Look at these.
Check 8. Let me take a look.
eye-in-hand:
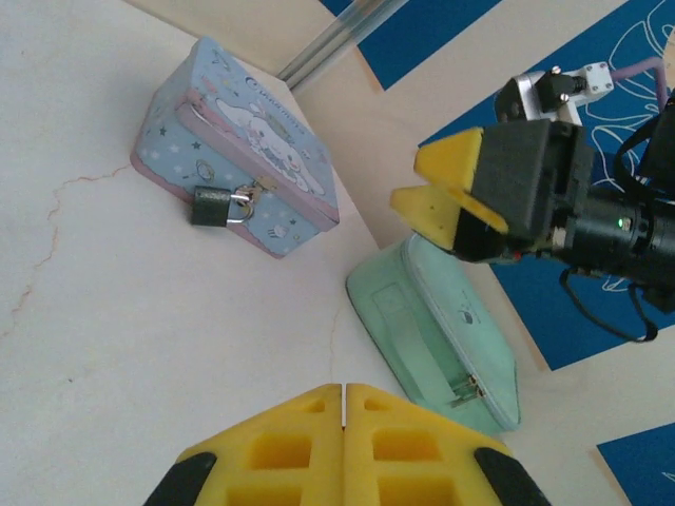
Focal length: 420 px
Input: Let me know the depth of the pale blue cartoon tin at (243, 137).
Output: 32.6 cm
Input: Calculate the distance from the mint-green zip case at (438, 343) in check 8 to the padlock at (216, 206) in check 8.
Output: 27.6 cm
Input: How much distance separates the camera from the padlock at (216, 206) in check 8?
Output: 33.8 cm
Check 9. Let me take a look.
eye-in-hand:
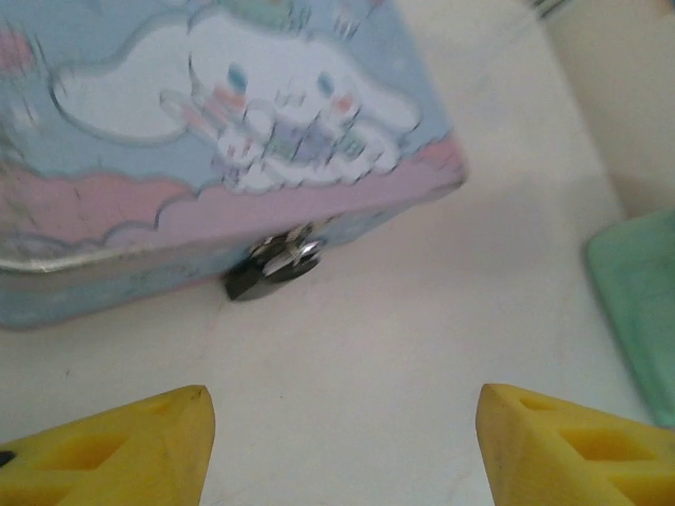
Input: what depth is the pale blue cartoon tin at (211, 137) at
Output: 10.9 cm
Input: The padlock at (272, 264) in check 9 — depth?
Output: 15.2 cm
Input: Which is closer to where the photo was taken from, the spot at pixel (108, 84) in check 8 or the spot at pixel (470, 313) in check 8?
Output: the spot at pixel (108, 84) in check 8
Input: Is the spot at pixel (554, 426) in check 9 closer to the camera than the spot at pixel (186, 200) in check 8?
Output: yes
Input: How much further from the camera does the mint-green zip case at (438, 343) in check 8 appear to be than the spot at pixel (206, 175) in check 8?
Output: 12.4 cm
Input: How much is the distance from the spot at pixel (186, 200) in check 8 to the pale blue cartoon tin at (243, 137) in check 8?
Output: 7.4 cm
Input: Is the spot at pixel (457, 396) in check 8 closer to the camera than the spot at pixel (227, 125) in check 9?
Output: no
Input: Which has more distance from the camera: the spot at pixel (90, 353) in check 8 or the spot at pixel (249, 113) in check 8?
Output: the spot at pixel (249, 113) in check 8
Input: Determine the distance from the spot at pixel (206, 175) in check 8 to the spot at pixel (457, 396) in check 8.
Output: 34.8 cm
